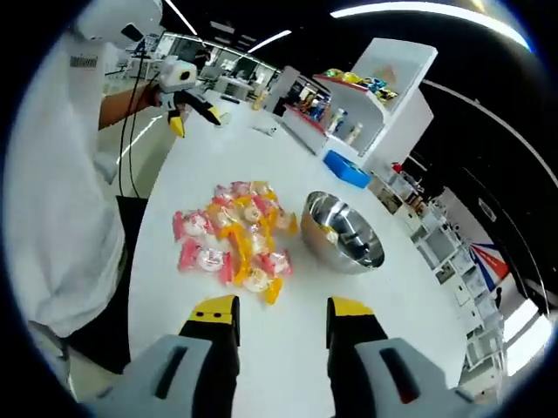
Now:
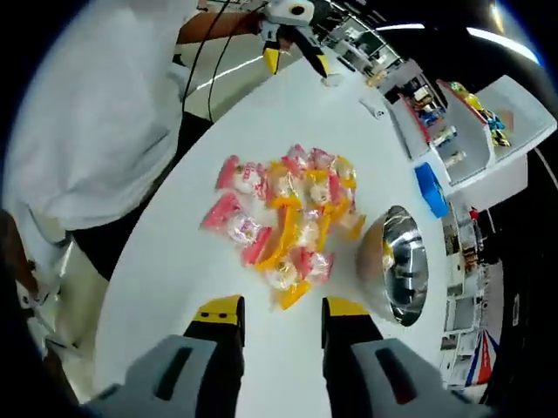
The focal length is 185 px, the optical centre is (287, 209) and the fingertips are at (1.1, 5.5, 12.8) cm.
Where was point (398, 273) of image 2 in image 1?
[346, 239]
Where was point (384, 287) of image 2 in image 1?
[339, 251]
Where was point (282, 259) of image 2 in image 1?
[249, 268]
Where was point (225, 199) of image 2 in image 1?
[187, 245]
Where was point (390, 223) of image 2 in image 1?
[315, 207]
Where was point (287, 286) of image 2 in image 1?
[264, 285]
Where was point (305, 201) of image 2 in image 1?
[243, 223]
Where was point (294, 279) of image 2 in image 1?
[266, 277]
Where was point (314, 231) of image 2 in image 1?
[261, 238]
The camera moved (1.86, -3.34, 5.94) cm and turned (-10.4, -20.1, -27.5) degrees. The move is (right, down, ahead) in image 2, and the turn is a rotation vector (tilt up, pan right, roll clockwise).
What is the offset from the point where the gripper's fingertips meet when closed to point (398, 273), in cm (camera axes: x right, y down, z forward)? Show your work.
Match in image 1: (346, 239)
Lens distortion: too large to triangulate
Depth ≈ 28.2 cm
Right of the camera ≈ 20.6 cm
Down from the camera ≈ 11.9 cm
From the fingertips = (right, down, depth) - fingertips = (20.6, 11.9, 28.2) - (1.1, 5.5, 12.8) = (19.5, 6.4, 15.4) cm
Between the fingers? no
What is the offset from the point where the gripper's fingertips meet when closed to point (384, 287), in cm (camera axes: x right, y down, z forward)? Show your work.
Match in image 1: (339, 251)
Lens distortion: too large to triangulate
Depth ≈ 18.5 cm
Right of the camera ≈ 11.5 cm
Down from the camera ≈ 9.4 cm
From the fingertips = (right, down, depth) - fingertips = (11.5, 9.4, 18.5) - (1.1, 5.5, 12.8) = (10.4, 3.9, 5.7) cm
Between the fingers? no
